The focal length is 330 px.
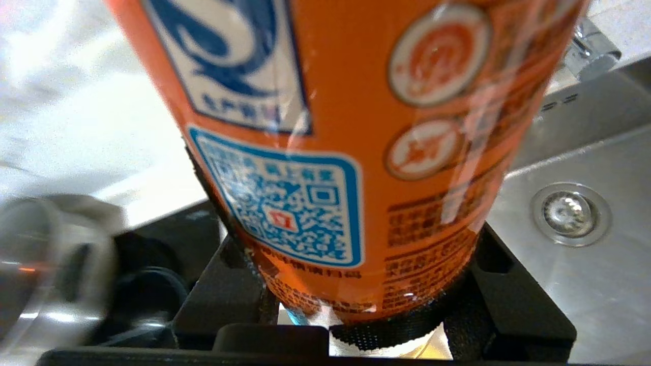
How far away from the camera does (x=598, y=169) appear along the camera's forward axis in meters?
0.601

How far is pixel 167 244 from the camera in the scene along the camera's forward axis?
54.0 centimetres

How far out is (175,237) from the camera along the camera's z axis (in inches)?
21.32

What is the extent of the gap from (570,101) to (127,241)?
2.460 ft

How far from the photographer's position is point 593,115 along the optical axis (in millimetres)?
541

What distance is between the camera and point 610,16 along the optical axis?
1.575ft

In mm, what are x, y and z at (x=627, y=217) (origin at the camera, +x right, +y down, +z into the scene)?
(514, 52, 559)

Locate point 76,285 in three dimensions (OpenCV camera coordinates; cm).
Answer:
(-35.9, 14.2, 47.0)

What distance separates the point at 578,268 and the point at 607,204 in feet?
0.424

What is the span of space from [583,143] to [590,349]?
355 mm

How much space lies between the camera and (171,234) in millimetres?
548

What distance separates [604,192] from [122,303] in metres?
0.835

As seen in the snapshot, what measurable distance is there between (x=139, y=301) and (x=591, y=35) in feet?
2.368

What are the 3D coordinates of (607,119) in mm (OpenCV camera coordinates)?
(476, -115, 556)

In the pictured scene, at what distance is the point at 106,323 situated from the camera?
0.506 metres

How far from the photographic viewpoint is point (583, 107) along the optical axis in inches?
20.36

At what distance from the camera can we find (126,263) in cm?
54.6

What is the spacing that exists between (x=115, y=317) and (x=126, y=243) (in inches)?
4.78
